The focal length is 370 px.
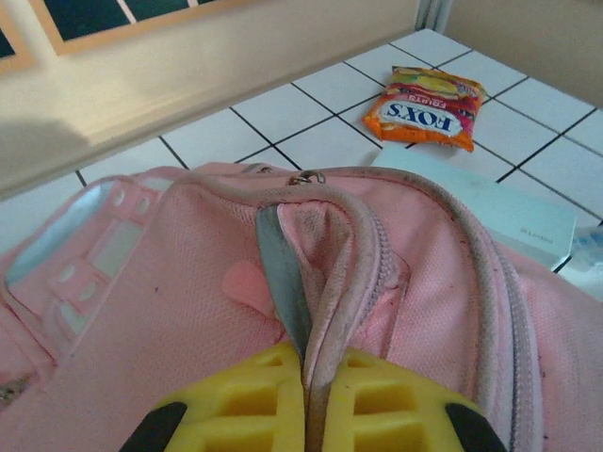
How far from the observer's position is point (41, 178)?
408 mm

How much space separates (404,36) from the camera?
625 millimetres

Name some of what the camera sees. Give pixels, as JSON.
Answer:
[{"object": "bag", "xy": [170, 301]}]

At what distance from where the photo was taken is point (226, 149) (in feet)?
1.44

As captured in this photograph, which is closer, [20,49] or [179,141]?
[20,49]

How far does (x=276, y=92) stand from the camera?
0.51m

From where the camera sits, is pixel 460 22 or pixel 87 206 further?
pixel 460 22

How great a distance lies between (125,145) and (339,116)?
0.27 meters

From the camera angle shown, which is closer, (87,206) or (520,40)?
(87,206)

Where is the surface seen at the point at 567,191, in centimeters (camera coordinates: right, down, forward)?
(29.1, -4.0, 40.0)

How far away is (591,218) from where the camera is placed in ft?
1.23

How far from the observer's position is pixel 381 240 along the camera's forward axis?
0.10 metres

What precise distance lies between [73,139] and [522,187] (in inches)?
19.91

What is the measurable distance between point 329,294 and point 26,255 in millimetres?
303

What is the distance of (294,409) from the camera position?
6.2 cm

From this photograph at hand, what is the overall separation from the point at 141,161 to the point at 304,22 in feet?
0.99

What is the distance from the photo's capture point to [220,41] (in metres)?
0.46

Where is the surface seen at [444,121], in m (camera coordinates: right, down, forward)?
(0.165, -0.123, 0.425)
